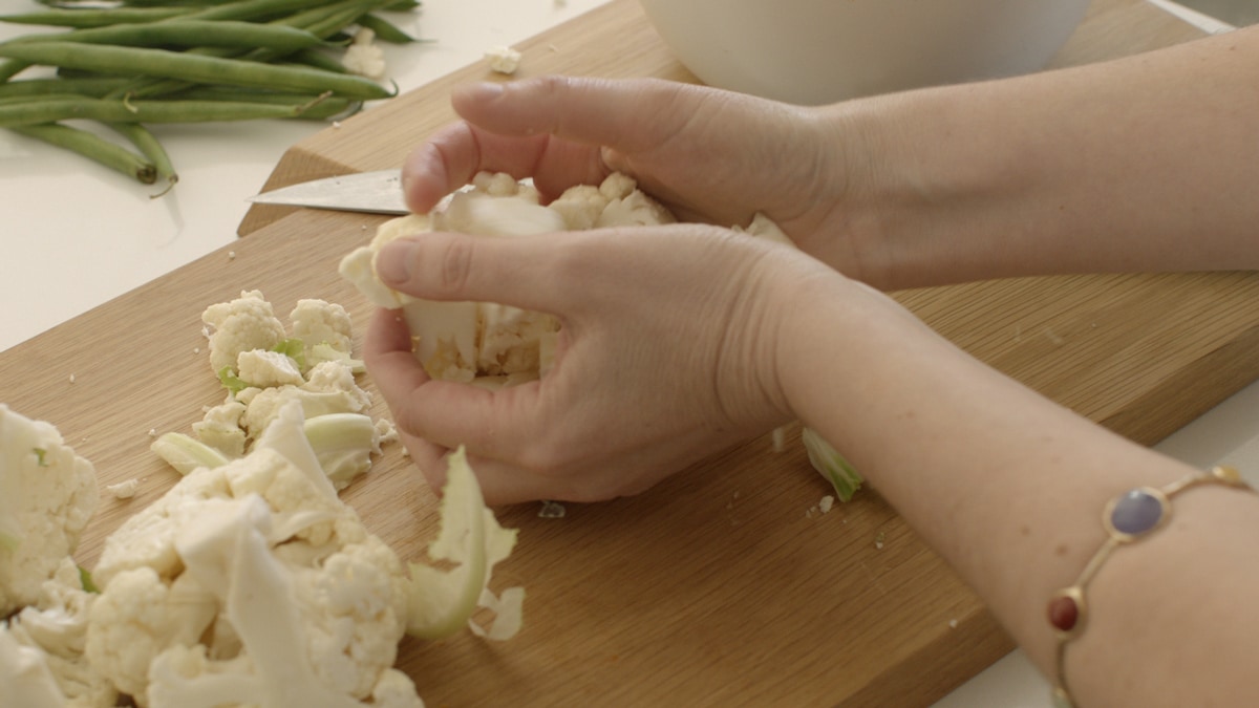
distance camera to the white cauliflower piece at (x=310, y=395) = 61.9 centimetres
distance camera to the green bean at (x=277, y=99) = 86.0 centimetres
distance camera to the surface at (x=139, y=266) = 80.3 centimetres
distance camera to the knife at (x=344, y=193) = 72.2 centimetres
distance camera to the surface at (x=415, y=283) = 55.9 centimetres
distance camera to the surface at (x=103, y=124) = 86.9 centimetres
